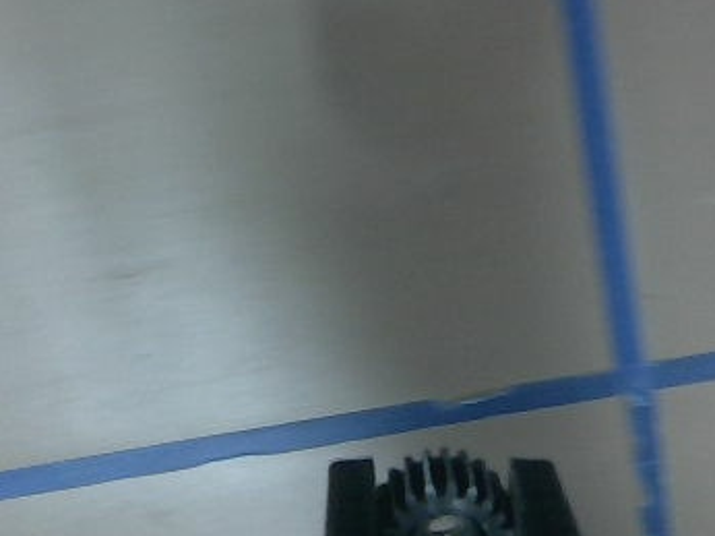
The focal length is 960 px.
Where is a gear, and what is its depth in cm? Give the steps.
Position in the image: (447, 522)
Opposite edges: (384, 530), (512, 526)
Span in the image = √((512 − 384)² + (530 − 526)²) = 128 px
True span ≈ 1.8 cm
Depth = focal length × true span ÷ span in the image = 960 × 1.8 ÷ 128 = 13.5 cm
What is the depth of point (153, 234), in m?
0.287
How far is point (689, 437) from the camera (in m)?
0.314
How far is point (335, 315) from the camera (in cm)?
29.7
